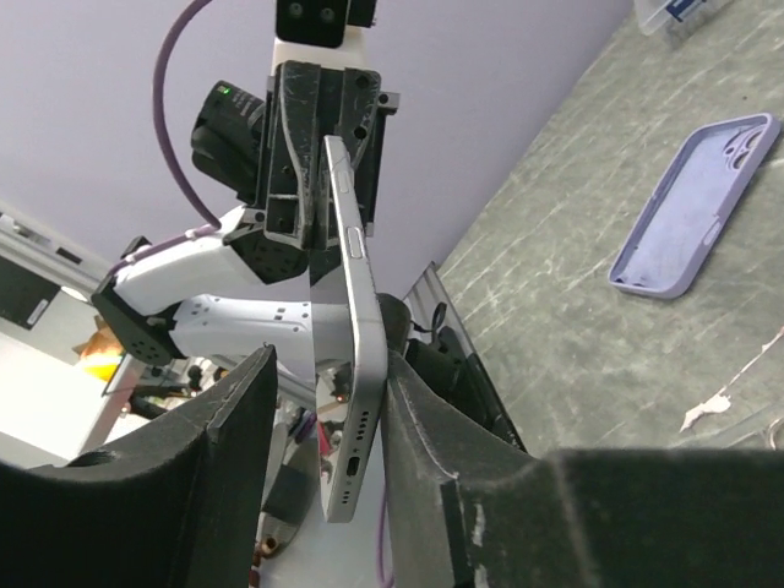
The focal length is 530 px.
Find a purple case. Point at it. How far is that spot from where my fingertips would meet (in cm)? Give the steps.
Where the fingertips would meet: at (325, 358), depth ~ 14.9 cm
Purple case: at (713, 165), depth ~ 41.1 cm
Ahead = object depth - fingertip depth = 41.1 - 14.9 = 26.2 cm
Right of the fingertips ~ 29.2 cm
Down from the fingertips ~ -11.7 cm
Total distance = sqrt(ahead**2 + right**2 + down**2) = sqrt(26.2**2 + 29.2**2 + (-11.7)**2) = 40.9 cm
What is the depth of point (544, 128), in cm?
74.1
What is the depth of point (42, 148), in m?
0.795
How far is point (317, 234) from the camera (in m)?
0.233
